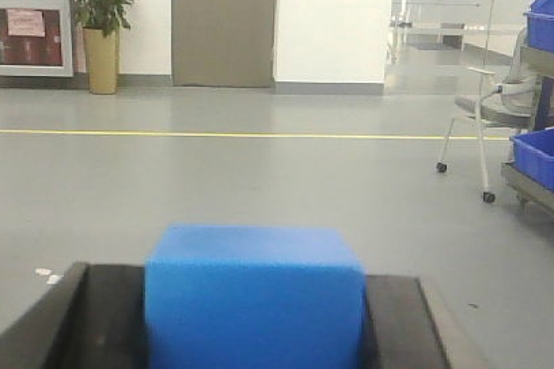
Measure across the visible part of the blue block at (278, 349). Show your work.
True size ≈ 3.1 cm
Endpoints: (148, 346), (357, 351)
Size in the image = √((357 - 148)² + (351 - 346)²) = 209 px
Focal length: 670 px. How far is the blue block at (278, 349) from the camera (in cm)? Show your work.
Depth = focal length · true size / size in the image = 670 · 3.1 / 209 = 9.9 cm
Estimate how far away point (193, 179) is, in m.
3.260
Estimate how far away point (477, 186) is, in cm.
324.3
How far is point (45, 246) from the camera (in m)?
2.520
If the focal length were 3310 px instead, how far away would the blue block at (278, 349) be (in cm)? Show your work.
Depth = focal length · true size / size in the image = 3310 · 3.1 / 209 = 49.1 cm
